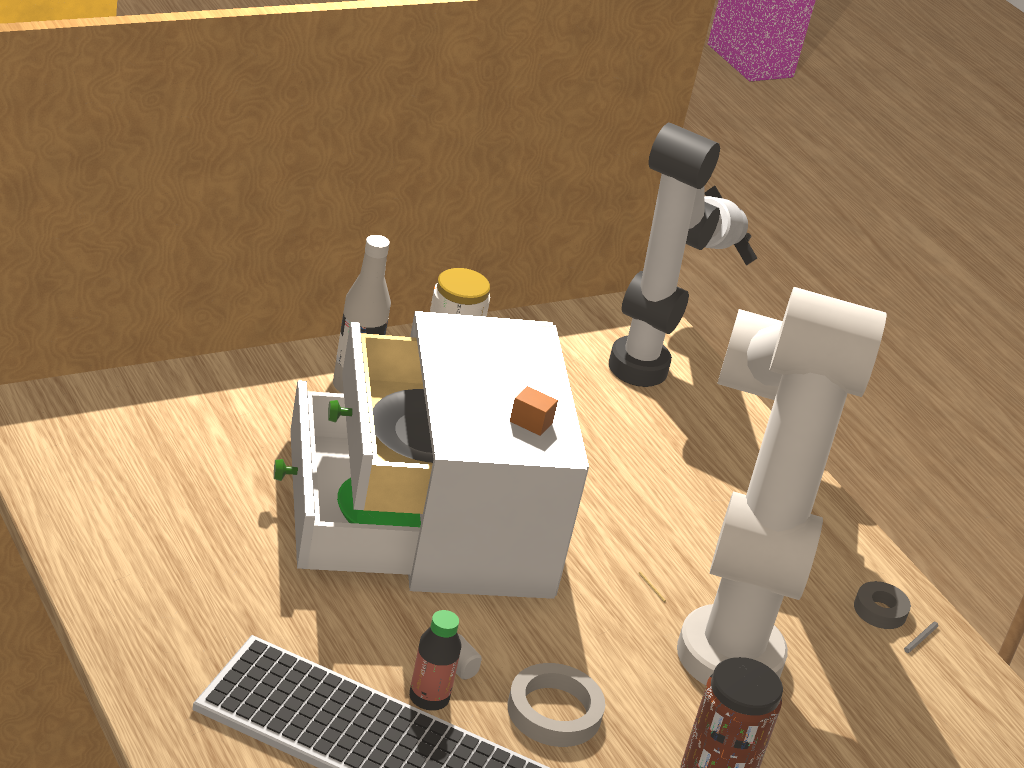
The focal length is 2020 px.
Relative to the camera, the bottle near 436,662 sits at a depth of 7ft.
The bottle near 436,662 lies at a distance from the jar near 735,716 of about 1ft.
The jar near 735,716 is at a depth of 7ft.
Comparing point 781,629 and point 547,155, the smaller distance from the camera belongs to point 781,629.
